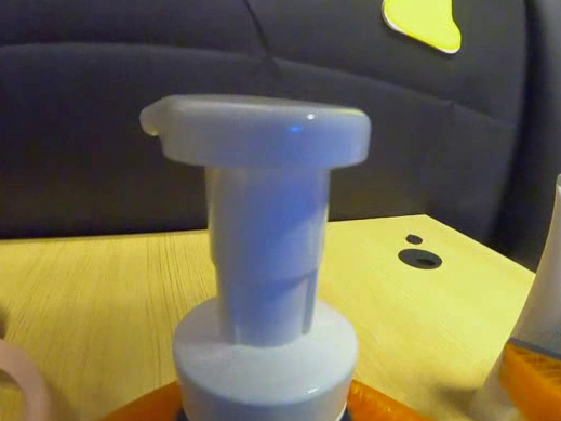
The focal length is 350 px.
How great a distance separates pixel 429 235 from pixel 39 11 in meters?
0.56

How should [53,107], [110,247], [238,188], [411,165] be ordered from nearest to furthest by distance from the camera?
[238,188] < [53,107] < [110,247] < [411,165]

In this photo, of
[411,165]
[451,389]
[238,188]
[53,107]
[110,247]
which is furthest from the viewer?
[411,165]

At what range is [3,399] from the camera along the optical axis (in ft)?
0.43

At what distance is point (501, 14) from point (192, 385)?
2.216ft

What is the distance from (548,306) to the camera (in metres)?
0.13

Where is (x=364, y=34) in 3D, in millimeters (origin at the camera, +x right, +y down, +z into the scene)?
(101, -234, 350)

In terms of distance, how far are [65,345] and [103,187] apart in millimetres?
200

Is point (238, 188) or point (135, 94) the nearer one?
point (238, 188)

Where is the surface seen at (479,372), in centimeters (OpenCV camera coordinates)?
(15.4, 13.9, 20.6)

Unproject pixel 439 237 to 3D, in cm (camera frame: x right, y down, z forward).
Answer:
(22.7, 4.2, 45.5)

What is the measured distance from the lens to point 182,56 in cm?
29.6

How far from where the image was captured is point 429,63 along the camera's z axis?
1.312ft

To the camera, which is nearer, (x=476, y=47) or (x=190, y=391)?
(x=190, y=391)

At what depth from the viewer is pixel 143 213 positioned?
37.5cm

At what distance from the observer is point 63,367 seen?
18.5cm

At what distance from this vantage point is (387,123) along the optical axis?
42.1 centimetres

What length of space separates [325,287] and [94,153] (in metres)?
0.28

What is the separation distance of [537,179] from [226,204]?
69.3 centimetres

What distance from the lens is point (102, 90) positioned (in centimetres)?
28.4

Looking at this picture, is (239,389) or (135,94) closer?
(239,389)

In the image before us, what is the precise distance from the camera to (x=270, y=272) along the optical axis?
70mm

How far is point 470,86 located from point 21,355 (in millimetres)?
618
